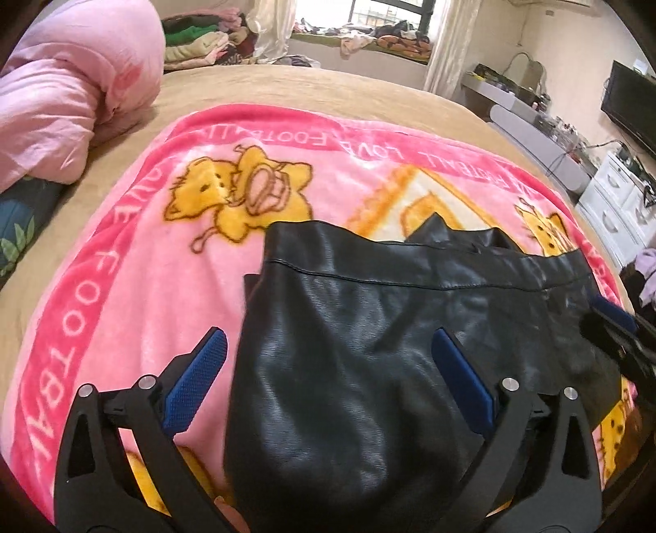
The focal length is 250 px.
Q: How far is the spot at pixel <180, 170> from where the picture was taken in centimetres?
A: About 31.1 cm.
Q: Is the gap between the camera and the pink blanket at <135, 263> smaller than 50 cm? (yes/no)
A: Yes.
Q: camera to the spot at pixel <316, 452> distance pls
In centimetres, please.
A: About 10.2 cm.
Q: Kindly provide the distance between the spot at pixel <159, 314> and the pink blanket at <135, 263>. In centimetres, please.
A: About 7.6 cm.
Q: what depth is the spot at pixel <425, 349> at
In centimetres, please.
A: About 15.5 cm.
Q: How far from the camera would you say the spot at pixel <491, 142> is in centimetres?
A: About 72.5 cm.
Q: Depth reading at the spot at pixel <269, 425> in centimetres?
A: About 10.8 cm.
